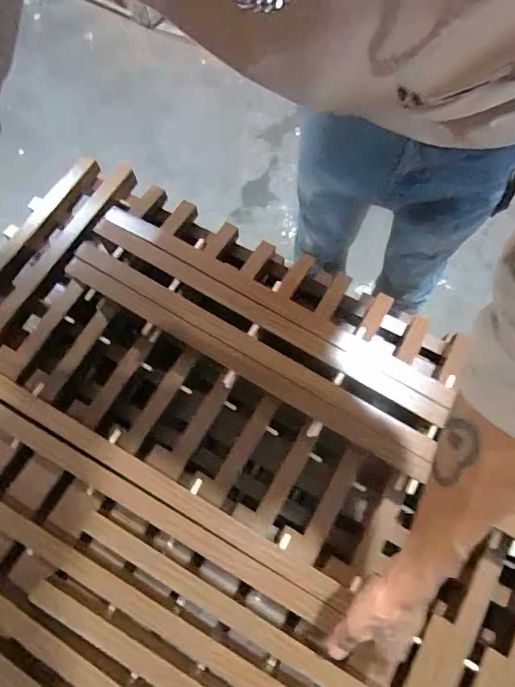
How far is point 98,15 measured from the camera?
1.718 meters

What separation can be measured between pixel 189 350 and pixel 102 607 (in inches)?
13.33

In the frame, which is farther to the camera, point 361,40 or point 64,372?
point 64,372

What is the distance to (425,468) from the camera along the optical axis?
48.6cm

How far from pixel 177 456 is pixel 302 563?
208 millimetres

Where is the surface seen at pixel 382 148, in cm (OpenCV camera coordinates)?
(17.8, -27.7, 58.0)

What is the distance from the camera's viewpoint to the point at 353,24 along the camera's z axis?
22.8 centimetres

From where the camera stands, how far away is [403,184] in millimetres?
593

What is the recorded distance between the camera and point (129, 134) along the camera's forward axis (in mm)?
1596

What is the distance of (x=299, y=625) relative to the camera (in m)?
0.503

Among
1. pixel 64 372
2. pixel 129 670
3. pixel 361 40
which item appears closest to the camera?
pixel 361 40

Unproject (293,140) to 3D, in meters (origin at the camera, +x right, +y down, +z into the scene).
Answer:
(0.127, -0.715, 1.439)

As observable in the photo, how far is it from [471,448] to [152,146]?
1.624 m

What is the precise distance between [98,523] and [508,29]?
1.953 ft

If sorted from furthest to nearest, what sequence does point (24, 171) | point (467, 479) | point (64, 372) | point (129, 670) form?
point (24, 171) → point (64, 372) → point (129, 670) → point (467, 479)

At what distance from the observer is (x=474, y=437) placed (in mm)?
293

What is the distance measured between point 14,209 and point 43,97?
456 millimetres

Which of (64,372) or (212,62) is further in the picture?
(212,62)

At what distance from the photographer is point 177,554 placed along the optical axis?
0.520 metres

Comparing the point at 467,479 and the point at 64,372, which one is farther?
the point at 64,372

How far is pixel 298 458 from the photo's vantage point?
0.558m

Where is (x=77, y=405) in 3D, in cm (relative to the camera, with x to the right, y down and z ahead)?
(-25.4, 8.7, 57.8)

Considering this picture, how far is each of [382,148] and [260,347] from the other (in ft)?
1.098
